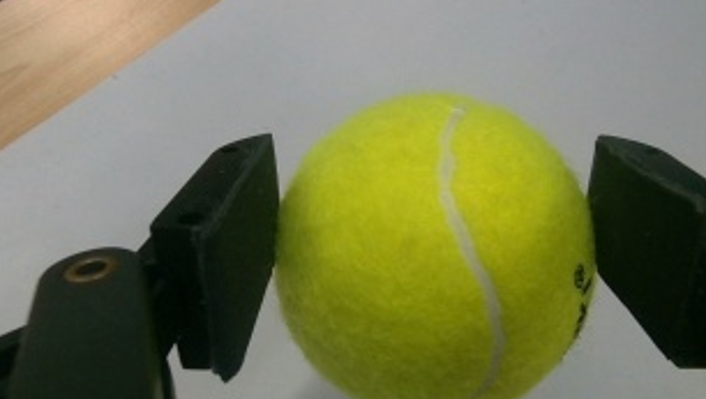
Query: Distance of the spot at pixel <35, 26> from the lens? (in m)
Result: around 0.295 m
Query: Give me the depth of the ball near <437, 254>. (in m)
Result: around 0.069 m
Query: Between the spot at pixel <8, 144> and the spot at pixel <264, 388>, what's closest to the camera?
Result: the spot at pixel <264, 388>
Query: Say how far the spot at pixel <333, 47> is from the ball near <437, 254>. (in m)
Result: around 0.208 m
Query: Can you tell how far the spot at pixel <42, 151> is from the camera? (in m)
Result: around 0.238 m
